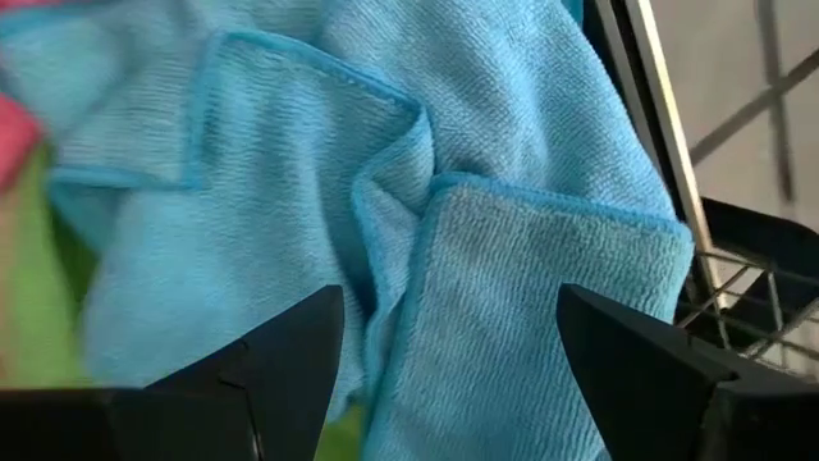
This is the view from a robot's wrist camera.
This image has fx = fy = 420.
Q1. up or down in the picture so the gripper points at the light-blue microfiber cloth towel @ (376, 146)
A) up
B) down
A1. A) up

Q2. The light-blue microfiber cloth towel, relative to the gripper: left side or right side?
A) left
B) right
A2. A) left

Q3. Camera distance of the light-blue microfiber cloth towel?
A) 13 centimeters
B) 56 centimeters
C) 27 centimeters
A3. A) 13 centimeters

